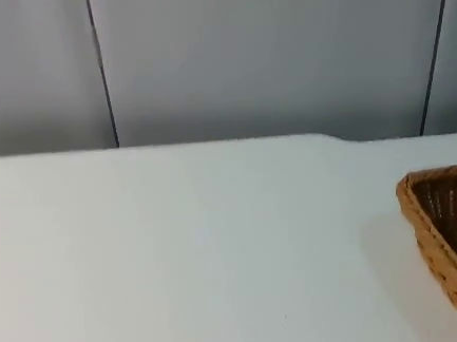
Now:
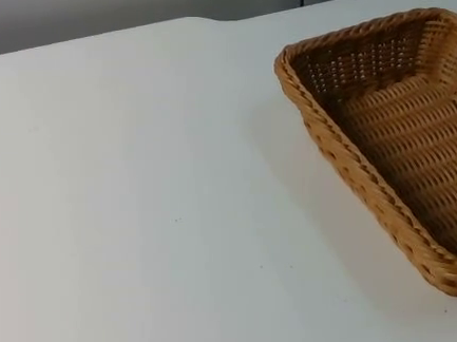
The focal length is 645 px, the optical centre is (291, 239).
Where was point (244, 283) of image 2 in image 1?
out of view
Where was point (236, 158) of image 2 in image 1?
[350, 268]
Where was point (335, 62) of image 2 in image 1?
[453, 192]
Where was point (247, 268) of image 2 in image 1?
out of view
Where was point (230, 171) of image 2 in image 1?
[343, 279]
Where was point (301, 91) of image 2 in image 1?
[420, 215]
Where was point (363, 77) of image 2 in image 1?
out of view
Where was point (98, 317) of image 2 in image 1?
out of view
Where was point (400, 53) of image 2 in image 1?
out of view
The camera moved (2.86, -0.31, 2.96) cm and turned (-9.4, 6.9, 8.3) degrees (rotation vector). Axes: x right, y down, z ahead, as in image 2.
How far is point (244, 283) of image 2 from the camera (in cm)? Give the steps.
In image 1: out of view, so can't triangulate
Depth by eye ≈ 50.6 cm
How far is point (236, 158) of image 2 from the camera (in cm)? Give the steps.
In image 1: (350, 268)
Lens distortion: small
Without the rotation = (350, 268) rotated by (9.4, -6.9, -8.3) degrees = (268, 159)
Disparity in x = 268 − 236 = 32 px
Pixels from centre = 268 − 291 = -23 px
Depth = (focal length × move right − pixels from centre × move ahead) / disparity = (645 × 2.86 − (-23) × 2.96) / 32 = (1844.7 − (-68.08)) / 32 = 1912.78 / 32 = 59.8 cm
